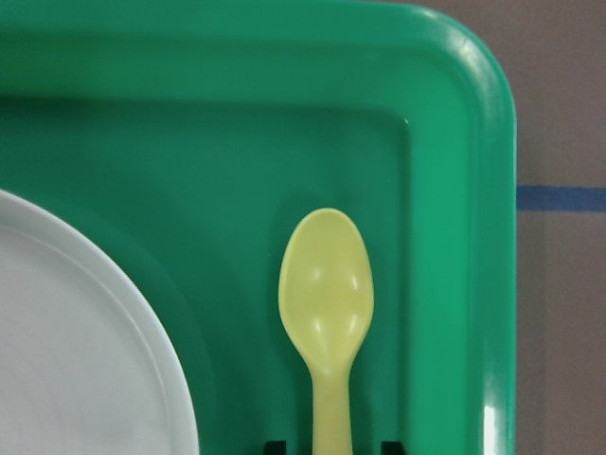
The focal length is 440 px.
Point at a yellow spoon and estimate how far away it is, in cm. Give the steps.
Location: (325, 293)
Endpoints: (287, 331), (365, 331)
Span in pixels = 365 - 287 = 78 px
Real span ~ 2.7 cm
Depth = focal length * real span / span in pixels = 440 * 2.7 / 78 = 15.2 cm
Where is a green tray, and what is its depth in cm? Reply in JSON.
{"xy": [182, 128], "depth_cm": 16.4}
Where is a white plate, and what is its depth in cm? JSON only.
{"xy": [93, 384], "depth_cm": 15.3}
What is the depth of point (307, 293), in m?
0.154
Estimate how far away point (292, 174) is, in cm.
16.6
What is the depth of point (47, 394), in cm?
15.3
